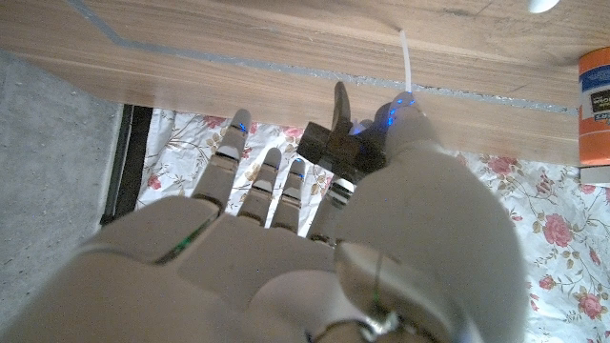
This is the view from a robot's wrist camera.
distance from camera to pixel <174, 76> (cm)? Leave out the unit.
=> 35.2
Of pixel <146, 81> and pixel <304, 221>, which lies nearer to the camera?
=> pixel <146, 81>
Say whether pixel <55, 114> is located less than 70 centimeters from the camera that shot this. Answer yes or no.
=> yes
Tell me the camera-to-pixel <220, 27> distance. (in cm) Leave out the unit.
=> 23.3
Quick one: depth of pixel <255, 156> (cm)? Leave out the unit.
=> 54.5
